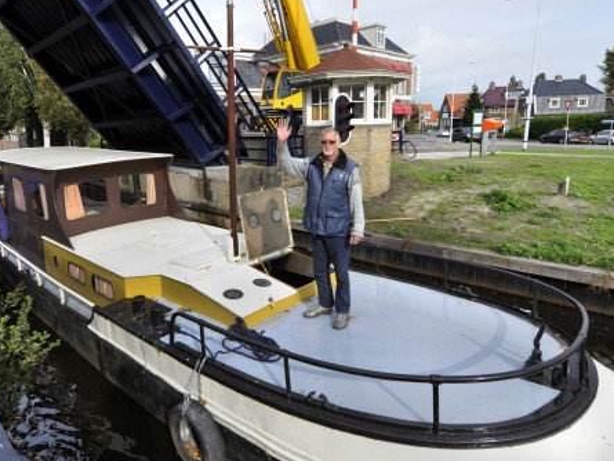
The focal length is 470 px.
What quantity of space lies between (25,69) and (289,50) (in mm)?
12696

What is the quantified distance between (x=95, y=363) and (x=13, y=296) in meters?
1.67

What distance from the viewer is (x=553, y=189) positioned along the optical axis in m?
13.4

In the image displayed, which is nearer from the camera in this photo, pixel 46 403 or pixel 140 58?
pixel 46 403

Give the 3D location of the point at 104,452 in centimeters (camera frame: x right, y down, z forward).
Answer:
(-229, 248, 514)

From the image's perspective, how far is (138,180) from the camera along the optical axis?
7785mm

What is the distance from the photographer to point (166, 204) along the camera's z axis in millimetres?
7872

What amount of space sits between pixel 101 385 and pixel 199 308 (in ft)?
7.08

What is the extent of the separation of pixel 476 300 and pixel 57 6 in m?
9.05

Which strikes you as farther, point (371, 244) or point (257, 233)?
point (371, 244)

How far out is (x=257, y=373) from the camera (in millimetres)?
4374

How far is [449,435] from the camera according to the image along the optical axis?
3.47 meters

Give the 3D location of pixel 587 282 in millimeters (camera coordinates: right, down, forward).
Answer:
(4804, 875, 8944)

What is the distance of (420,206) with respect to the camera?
1274 centimetres

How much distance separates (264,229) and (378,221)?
6150mm

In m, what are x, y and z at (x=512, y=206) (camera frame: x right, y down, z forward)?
(4.96, -0.63, 12.29)

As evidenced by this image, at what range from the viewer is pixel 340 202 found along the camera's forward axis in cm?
486

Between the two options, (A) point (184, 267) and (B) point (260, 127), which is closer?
(A) point (184, 267)

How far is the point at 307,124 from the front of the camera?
512 inches

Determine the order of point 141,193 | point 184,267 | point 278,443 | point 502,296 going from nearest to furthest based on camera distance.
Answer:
point 278,443, point 184,267, point 141,193, point 502,296

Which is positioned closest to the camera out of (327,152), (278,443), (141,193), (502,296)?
(278,443)

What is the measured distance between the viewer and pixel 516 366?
4503 millimetres

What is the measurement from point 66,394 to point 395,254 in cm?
720
